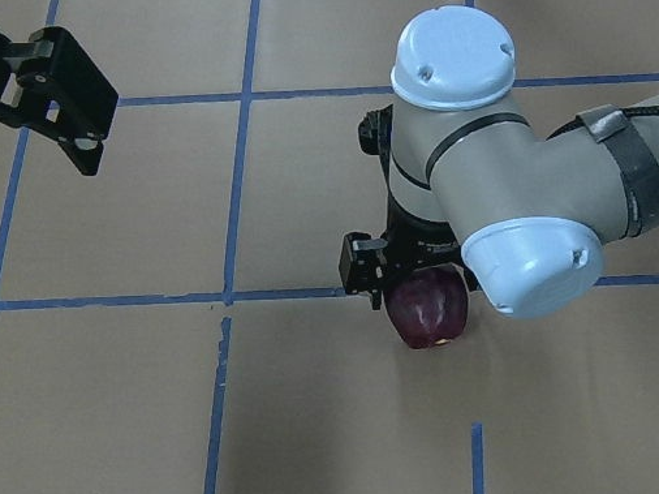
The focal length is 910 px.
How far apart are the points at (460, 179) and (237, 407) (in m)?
0.395
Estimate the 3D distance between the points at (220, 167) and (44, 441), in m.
0.321
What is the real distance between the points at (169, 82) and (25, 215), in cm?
21.0
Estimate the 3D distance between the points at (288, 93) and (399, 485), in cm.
45.1
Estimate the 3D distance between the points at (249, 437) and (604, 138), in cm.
45.6
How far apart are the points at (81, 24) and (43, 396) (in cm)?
45.0
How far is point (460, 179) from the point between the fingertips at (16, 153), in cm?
25.7
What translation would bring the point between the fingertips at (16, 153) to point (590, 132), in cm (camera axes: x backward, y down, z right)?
-3.3, -1.8, 33.5
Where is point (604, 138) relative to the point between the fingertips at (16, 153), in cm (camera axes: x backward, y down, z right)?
-2.6, -1.3, 34.2
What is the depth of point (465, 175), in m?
0.552
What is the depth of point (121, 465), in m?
0.830
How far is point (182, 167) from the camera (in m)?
0.957
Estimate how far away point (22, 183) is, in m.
0.962
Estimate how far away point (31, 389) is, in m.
0.867
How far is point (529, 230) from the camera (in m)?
0.525
